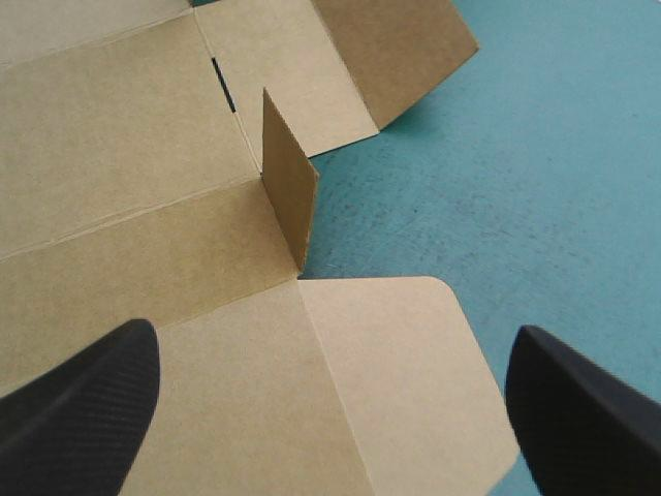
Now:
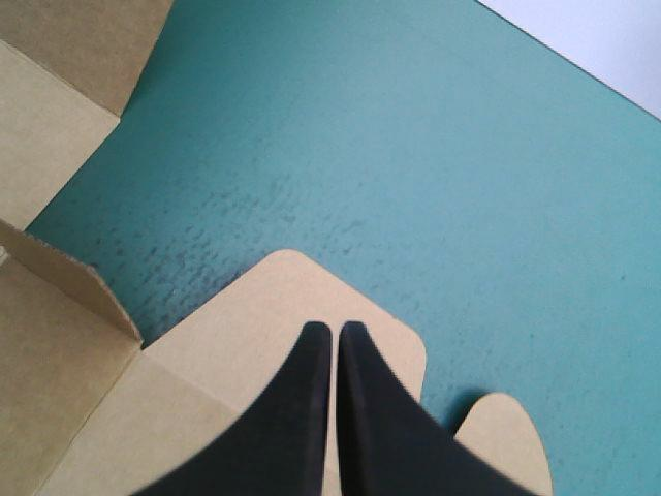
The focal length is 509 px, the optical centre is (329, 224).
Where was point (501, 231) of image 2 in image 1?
[519, 84]
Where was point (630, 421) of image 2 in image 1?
[659, 229]
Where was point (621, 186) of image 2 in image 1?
[633, 50]
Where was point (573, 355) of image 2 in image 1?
[594, 175]
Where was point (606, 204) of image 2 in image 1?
[619, 63]
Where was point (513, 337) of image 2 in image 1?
[534, 160]
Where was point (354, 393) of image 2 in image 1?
on the gripper
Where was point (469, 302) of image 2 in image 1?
[491, 134]
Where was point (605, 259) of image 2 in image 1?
[622, 104]
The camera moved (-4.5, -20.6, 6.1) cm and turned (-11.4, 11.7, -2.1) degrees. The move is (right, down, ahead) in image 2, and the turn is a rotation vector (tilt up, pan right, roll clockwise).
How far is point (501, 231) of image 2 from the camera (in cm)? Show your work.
Same point in image 1: (519, 84)
Lens distortion: small
With the camera's turn undone = (519, 84) rotated by (11.4, -11.7, 2.1) degrees = (424, -16)
Parallax in y = -16 - 231 = -247 px
Pixels from centre = -16 - 224 = -240 px
Depth = (focal length * move down - pixels from centre * move ahead) / parallax = (509 * (-20.6) - (-240) * 6.1) / (-247) = (-10485.4 - (-1464)) / (-247) = -9021.4 / (-247) = 36.5 cm
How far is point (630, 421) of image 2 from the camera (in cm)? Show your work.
Same point in image 1: (659, 229)
Lens distortion: small
With the camera's turn undone = (659, 229) rotated by (11.4, -11.7, 2.1) degrees = (532, 140)
Parallax in y = 140 - 421 = -281 px
Pixels from centre = 140 - 224 = -84 px
Depth = (focal length * move down - pixels from centre * move ahead) / parallax = (509 * (-20.6) - (-84) * 6.1) / (-281) = (-10485.4 - (-512.4)) / (-281) = -9973 / (-281) = 35.5 cm
